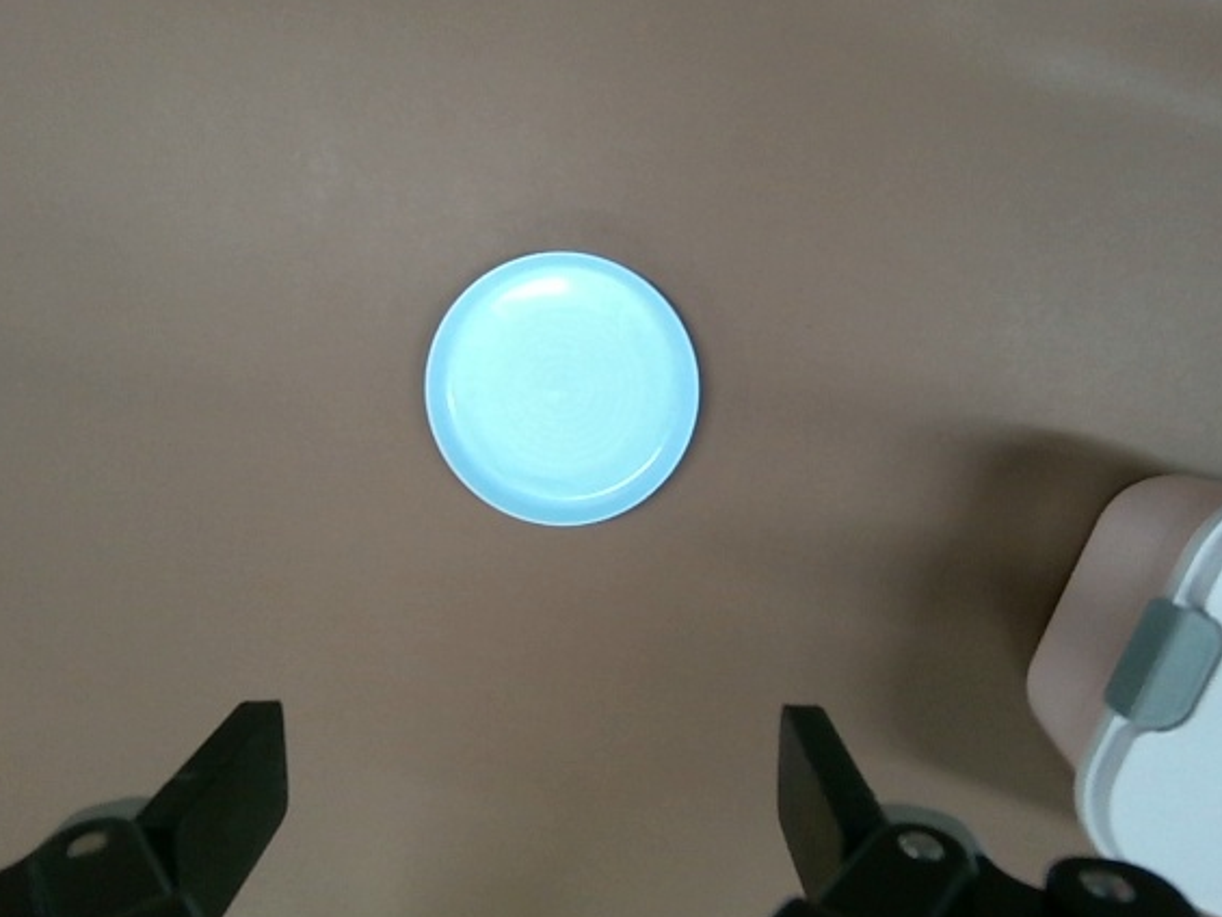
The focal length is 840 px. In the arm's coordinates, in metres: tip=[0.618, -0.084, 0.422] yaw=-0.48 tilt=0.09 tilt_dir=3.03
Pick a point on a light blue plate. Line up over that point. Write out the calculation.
Light blue plate: pixel (561, 381)
Where the gripper would land: (620, 452)
Error right in the image ≈ -0.040 m
Error up in the image ≈ 0.049 m
Image right, in the arm's axes = (cos(yaw), sin(yaw)) = (cos(-0.48), sin(-0.48)) = (0.887, -0.462)
Image up, in the arm's axes = (-sin(yaw), cos(yaw)) = (0.462, 0.887)
Move = error right * image right + error up * image up = -0.040 * (0.887, -0.462) + 0.049 * (0.462, 0.887) = (-0.013, 0.062) m
Goal = tip + move = (0.618, -0.084) + (-0.013, 0.062) = (0.605, -0.022) m
Length of the move = sqrt((-0.013)^2 + 0.062^2) = 0.063 m
Already lined up (within 0.02 m)? 0.063 >= 0.02, so no
